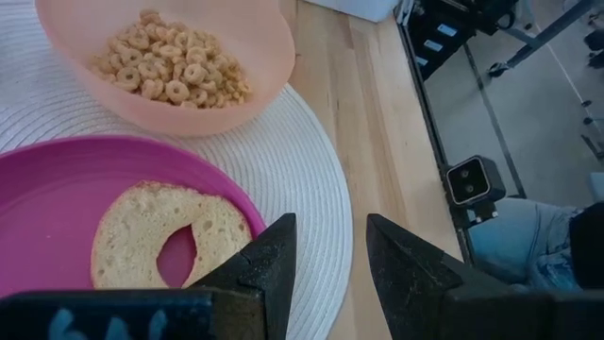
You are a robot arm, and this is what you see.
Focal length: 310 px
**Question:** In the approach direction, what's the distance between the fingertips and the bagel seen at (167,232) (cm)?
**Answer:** 7

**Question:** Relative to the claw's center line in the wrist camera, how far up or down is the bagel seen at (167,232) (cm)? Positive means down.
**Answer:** 5

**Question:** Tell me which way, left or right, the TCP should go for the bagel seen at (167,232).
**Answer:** left

